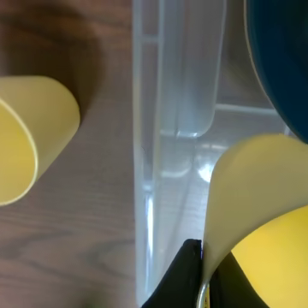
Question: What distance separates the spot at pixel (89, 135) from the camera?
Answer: ~25.5 cm

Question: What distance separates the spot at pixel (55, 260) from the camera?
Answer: ~32.7 cm

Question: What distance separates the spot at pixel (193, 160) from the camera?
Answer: ~24.5 cm

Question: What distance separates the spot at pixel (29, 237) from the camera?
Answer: ~31.8 cm

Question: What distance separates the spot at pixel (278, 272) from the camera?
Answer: ~12.3 cm

